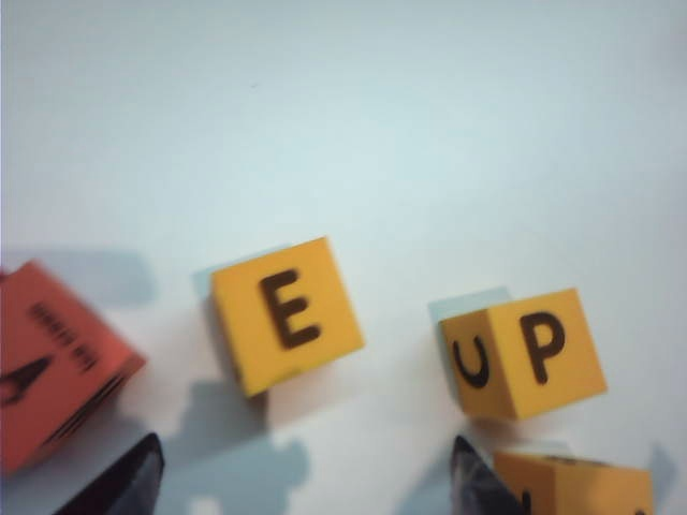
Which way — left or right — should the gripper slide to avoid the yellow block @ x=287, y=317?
right
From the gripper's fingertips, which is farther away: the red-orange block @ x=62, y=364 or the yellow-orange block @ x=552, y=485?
the yellow-orange block
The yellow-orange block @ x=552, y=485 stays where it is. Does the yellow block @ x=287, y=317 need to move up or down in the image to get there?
down
